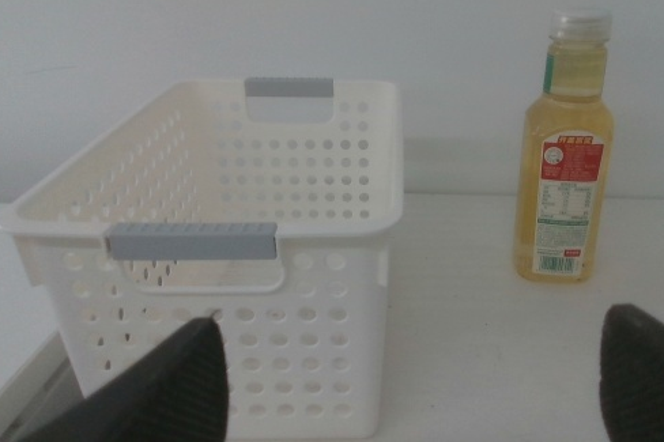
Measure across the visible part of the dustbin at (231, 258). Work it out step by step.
Real size ≈ 16.4 cm
Edge pixels: (21, 258), (388, 258)
Size in pixels = 388 − 21 = 367 px
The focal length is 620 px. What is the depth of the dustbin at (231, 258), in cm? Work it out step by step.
Depth = focal length × real size ÷ size in pixels = 620 × 16.4 ÷ 367 = 27.7 cm
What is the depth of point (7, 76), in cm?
61.6
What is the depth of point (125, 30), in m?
0.589
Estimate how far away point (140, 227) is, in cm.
26.9
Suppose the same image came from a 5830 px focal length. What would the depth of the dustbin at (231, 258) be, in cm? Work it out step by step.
Depth = focal length × real size ÷ size in pixels = 5830 × 16.4 ÷ 367 = 260.5 cm
